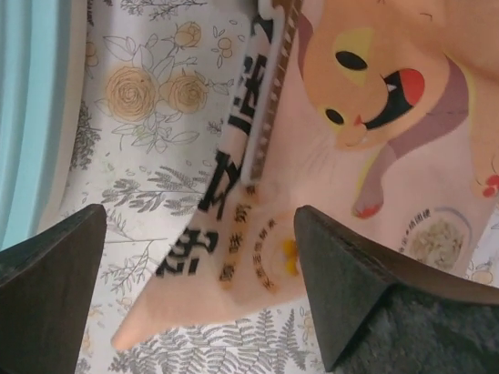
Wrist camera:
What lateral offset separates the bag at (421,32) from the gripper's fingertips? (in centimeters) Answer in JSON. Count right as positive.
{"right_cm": 9.6}
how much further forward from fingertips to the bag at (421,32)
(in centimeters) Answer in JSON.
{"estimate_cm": 7.1}
